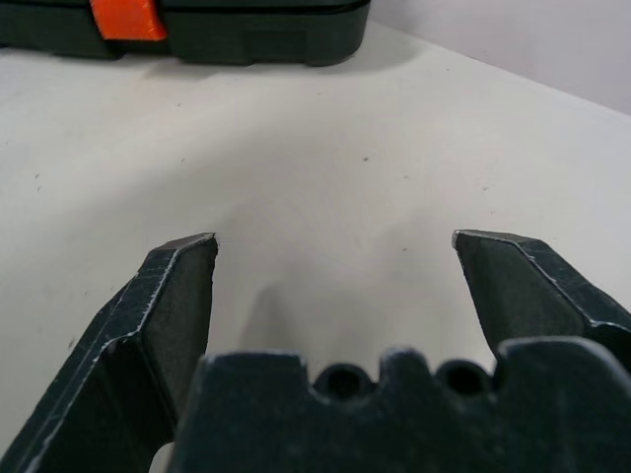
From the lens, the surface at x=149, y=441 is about 0.062 meters away.
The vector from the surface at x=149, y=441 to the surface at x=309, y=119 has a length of 0.153 meters.
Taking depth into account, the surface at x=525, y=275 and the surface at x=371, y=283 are 0.057 meters apart.
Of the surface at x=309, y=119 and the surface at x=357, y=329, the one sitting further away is the surface at x=309, y=119.
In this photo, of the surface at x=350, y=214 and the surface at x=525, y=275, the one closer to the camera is the surface at x=525, y=275.
